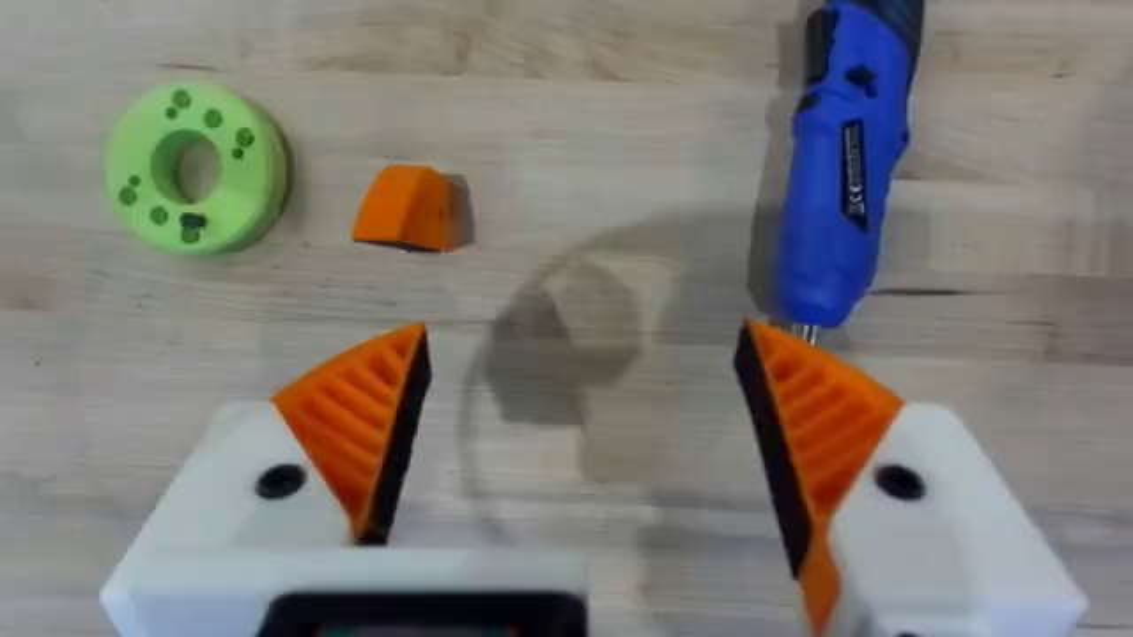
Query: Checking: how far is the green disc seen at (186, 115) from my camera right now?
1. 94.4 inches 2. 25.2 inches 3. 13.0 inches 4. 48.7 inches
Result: 3.
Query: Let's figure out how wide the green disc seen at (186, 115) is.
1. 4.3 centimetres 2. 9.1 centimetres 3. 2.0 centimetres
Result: 2.
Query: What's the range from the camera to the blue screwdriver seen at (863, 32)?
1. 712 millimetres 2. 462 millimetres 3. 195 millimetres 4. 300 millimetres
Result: 4.
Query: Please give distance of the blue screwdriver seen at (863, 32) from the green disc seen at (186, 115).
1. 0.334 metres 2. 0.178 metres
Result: 1.
